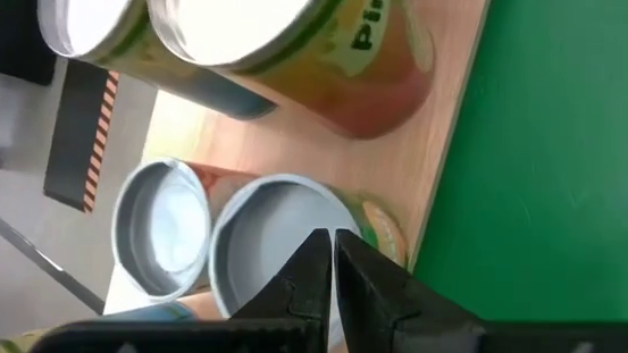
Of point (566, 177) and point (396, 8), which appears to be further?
point (566, 177)

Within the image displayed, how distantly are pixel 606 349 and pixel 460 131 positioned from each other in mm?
168

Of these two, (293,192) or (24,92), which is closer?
(293,192)

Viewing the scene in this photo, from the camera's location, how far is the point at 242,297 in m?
0.14

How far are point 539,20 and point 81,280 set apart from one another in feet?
6.44

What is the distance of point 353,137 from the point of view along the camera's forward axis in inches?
6.93

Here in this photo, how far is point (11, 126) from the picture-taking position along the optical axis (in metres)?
2.05

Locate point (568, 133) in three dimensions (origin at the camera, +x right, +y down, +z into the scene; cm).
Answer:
(11.5, -1.9, 17.1)

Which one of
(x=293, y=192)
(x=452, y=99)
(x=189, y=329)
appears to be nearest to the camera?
(x=189, y=329)

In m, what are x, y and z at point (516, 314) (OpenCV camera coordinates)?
(0.093, 0.064, 0.172)

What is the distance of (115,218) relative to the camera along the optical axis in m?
0.17

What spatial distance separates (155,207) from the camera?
0.17 m

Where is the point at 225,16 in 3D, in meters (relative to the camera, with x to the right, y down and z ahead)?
(-0.023, -0.042, 0.095)

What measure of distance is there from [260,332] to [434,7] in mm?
172

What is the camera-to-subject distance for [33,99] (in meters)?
1.97

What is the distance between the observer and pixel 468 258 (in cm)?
18.4

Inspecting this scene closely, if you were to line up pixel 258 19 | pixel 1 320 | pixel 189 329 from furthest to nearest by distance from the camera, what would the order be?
pixel 1 320
pixel 258 19
pixel 189 329

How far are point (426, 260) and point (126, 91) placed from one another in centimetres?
176.1

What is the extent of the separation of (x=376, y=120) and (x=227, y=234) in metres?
0.08

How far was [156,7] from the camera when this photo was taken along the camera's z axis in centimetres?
10.9

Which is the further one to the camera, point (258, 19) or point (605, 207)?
point (605, 207)

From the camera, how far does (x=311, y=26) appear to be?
8.9cm

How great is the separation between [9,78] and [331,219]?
275.2 centimetres
